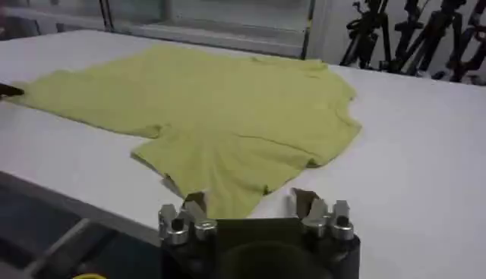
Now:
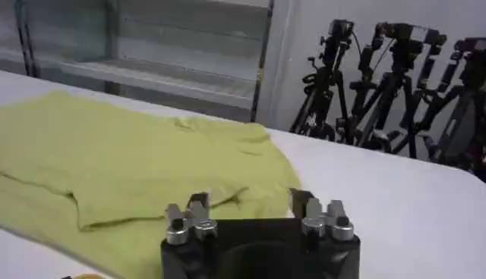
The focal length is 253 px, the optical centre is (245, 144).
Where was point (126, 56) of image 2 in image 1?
[179, 17]
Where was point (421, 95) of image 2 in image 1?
[472, 33]
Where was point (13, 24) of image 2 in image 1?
out of view
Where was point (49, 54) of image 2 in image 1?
[122, 19]
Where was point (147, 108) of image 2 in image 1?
[227, 52]
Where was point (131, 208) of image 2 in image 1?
[253, 100]
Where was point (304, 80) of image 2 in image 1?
[348, 26]
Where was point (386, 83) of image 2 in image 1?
[434, 22]
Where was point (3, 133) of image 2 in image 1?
[150, 69]
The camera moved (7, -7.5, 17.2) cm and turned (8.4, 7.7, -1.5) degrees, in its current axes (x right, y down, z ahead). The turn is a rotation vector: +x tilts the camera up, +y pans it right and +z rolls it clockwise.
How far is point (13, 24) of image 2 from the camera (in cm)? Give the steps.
In image 1: out of view, so can't triangulate
Depth by eye ≈ 118.1 cm
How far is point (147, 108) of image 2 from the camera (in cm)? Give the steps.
In image 1: (227, 52)
Lens distortion: small
Corrected for the turn = (227, 52) rotated by (-8.4, -7.7, 1.5) degrees = (196, 90)
Shift in x = 196 - 147 = 49 px
Pixels from centre = 196 - 245 = -49 px
Depth = (focal length · move right - pixels from centre · move ahead) / shift = (253 · 7 - (-49) · 17.2) / 49 = (1771 - (-842.8)) / 49 = 2613.8 / 49 = 53.3 cm
